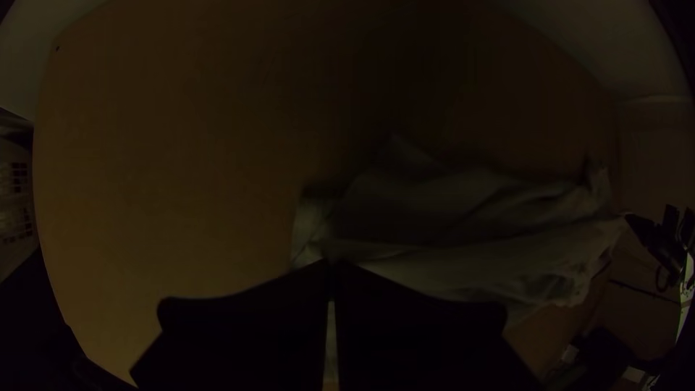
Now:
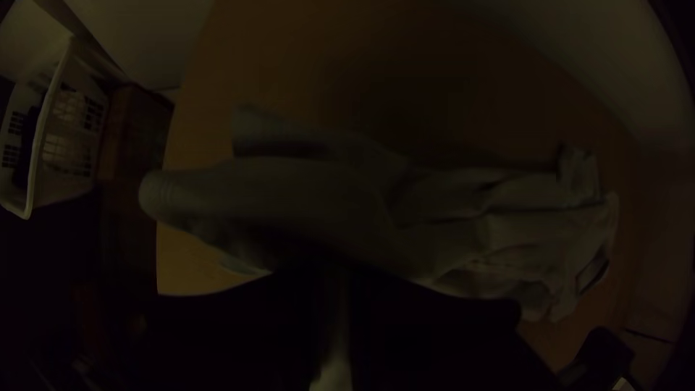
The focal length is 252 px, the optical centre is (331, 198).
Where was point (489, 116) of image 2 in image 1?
[351, 120]
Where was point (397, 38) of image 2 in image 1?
[197, 42]
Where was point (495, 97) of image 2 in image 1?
[365, 82]
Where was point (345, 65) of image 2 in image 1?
[133, 115]
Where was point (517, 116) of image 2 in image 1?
[412, 104]
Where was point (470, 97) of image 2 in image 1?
[313, 97]
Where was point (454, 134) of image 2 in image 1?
[279, 171]
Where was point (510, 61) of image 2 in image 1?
[405, 14]
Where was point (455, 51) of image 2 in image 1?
[291, 25]
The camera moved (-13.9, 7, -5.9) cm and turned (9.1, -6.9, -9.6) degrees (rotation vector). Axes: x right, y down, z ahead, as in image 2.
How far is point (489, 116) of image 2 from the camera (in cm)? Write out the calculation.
In image 1: (351, 120)
Lens distortion: too large to triangulate
Depth ≈ 23.4 cm
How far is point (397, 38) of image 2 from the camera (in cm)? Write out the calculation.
In image 1: (197, 42)
Lens distortion: too large to triangulate
Depth ≈ 23.3 cm
